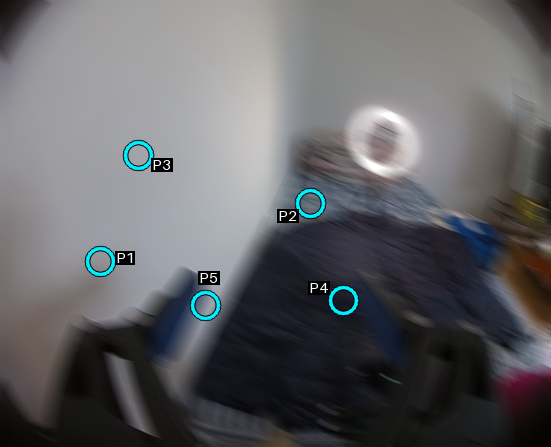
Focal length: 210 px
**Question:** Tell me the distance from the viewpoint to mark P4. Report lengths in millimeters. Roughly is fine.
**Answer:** 443

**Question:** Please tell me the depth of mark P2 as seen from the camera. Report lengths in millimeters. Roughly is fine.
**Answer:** 1043

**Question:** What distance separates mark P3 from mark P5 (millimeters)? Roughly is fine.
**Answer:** 289

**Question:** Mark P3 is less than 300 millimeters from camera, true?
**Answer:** Yep.

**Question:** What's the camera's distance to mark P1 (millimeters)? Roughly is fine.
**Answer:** 134

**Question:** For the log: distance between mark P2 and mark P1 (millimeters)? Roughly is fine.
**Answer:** 971

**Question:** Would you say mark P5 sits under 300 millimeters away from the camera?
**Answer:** Nope.

